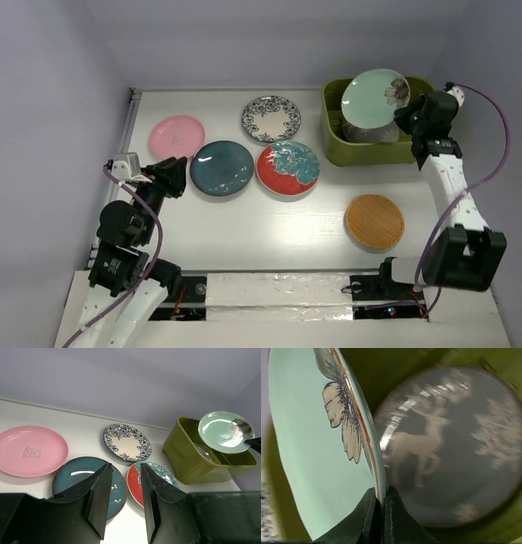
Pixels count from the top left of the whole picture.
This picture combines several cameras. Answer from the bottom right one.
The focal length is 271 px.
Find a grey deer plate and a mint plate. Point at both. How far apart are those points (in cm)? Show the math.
Grey deer plate: pixel (460, 446), depth ≈ 34.1 cm
Mint plate: pixel (313, 429), depth ≈ 21.8 cm
Offset in the image plane ≈ 14.9 cm
Depth offset = 34.1 - 21.8 = 12.3 cm
Total distance = √(offset in the image plane² + depth offset²) = √(14.9² + 12.3²) = 19.3 cm
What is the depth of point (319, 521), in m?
0.234
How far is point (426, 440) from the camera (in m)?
0.366
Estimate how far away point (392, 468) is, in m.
0.383
